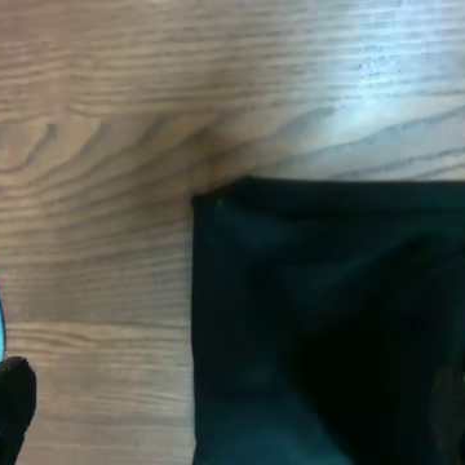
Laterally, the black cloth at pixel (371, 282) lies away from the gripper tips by 7.6 cm right.
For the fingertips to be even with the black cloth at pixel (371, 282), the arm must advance 12.8 cm.
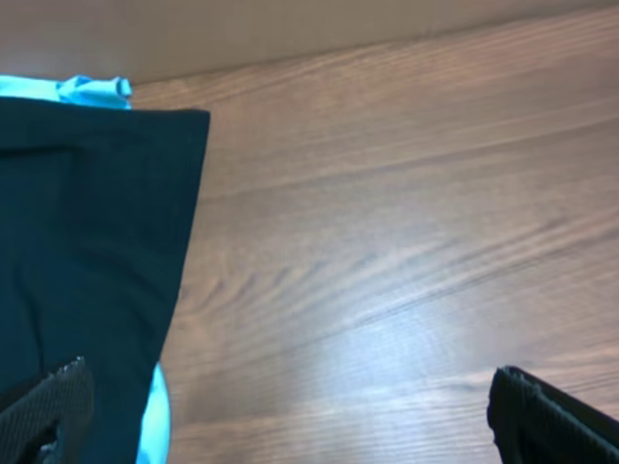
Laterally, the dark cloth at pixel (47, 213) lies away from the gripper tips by 23.9 cm left.
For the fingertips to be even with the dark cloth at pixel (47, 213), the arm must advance 29.9 cm.
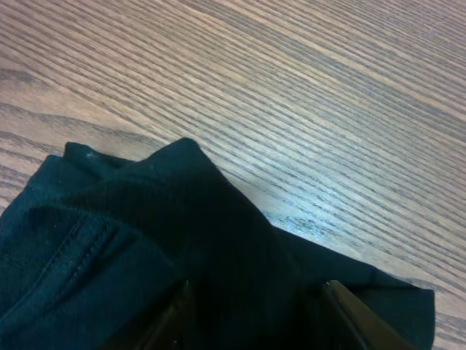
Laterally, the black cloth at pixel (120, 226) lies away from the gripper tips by 4.0 cm left.
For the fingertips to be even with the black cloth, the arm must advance 1.0 cm.
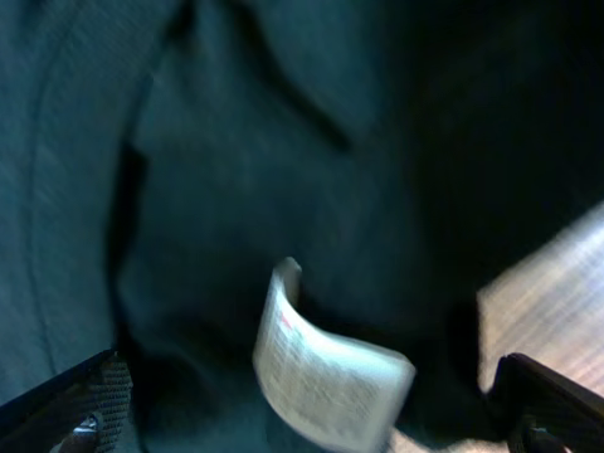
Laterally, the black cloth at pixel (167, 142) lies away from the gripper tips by 5.0 cm left.
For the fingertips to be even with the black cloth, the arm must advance 6.7 cm.
